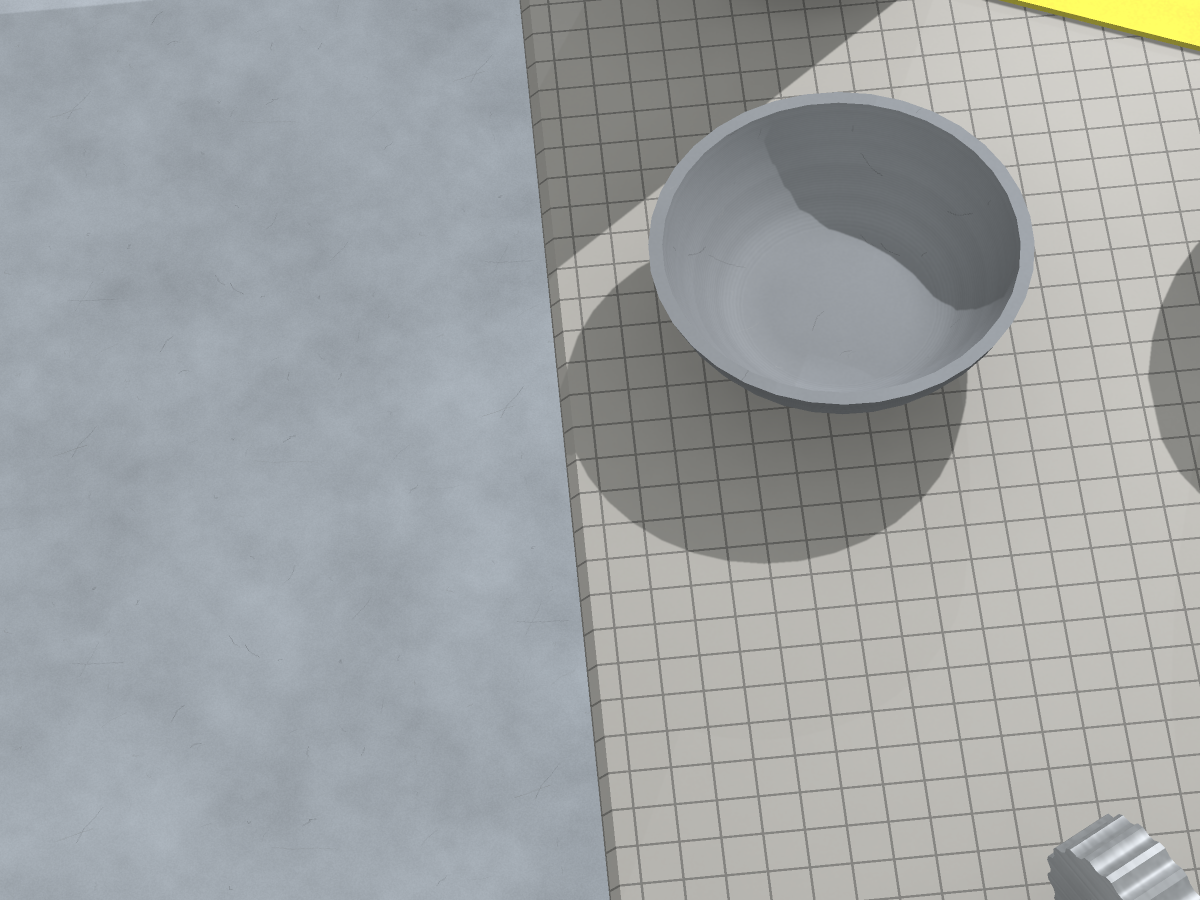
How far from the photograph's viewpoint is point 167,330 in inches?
71.05

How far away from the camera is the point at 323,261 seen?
5.986 feet

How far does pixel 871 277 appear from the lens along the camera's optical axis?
31.60 inches

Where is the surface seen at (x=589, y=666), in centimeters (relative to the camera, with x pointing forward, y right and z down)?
(75.8, -0.2, 4.5)

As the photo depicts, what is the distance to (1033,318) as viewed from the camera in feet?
2.62

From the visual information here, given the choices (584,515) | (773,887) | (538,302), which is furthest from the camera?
(538,302)

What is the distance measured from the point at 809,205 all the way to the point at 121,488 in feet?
3.24

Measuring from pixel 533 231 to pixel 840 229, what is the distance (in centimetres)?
102.6

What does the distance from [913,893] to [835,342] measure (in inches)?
5.17

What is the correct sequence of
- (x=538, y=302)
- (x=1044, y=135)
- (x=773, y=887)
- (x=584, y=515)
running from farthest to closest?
(x=538, y=302), (x=1044, y=135), (x=584, y=515), (x=773, y=887)

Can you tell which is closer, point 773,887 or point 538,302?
point 773,887

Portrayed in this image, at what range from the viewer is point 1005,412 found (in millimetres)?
787

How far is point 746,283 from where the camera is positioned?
80.3 cm

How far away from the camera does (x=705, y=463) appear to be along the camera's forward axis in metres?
0.78

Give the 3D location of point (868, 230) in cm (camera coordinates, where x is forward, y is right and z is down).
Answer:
(80.9, 6.0, -4.9)

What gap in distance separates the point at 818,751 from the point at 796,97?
0.15m

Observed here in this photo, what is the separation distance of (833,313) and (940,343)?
0.082 feet

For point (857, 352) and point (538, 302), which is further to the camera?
point (538, 302)

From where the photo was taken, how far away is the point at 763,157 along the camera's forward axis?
804 millimetres

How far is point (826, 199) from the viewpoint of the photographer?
0.81m

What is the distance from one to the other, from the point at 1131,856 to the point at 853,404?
0.397ft

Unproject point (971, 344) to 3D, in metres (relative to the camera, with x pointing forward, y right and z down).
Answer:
(0.777, 0.079, -0.023)
